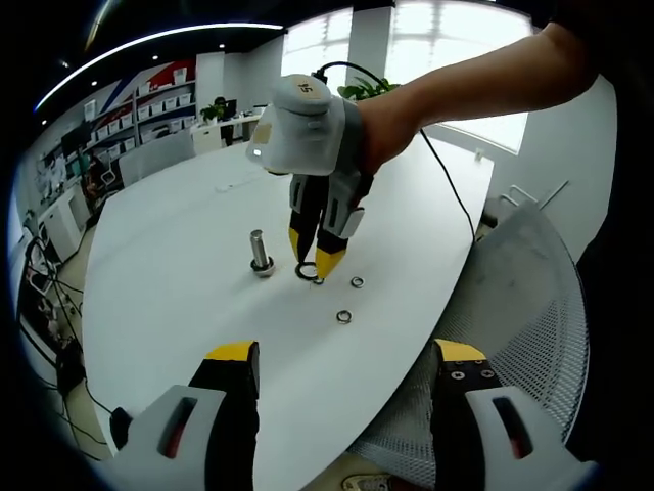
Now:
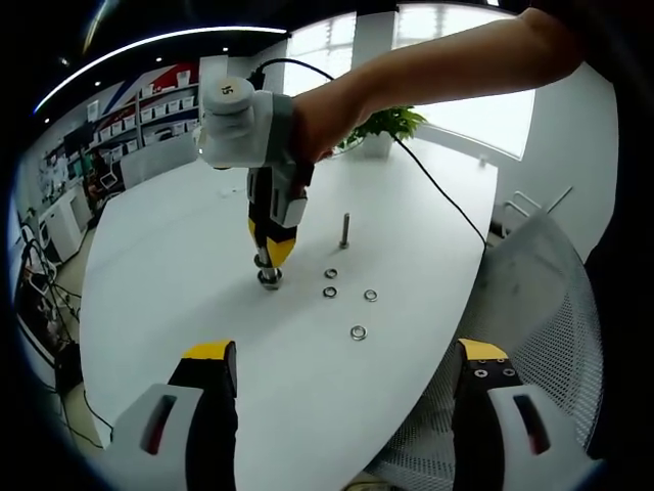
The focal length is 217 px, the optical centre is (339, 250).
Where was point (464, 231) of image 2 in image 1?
[455, 224]
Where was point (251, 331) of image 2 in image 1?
[247, 317]
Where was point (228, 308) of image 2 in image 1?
[225, 296]
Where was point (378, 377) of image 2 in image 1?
[363, 360]
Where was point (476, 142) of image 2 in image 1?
[473, 136]
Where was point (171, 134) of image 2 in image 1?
[168, 131]
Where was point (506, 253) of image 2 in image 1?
[494, 244]
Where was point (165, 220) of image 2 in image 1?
[164, 216]
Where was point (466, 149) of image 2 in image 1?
[462, 143]
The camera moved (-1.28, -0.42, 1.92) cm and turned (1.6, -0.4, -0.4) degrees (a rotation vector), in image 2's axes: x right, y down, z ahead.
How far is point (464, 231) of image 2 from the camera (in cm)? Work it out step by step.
In image 1: (455, 224)
Lens distortion: too large to triangulate
Estimated depth ≈ 44.2 cm
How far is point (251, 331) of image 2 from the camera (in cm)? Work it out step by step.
In image 1: (247, 317)
Lens distortion: too large to triangulate
Estimated depth ≈ 22.1 cm
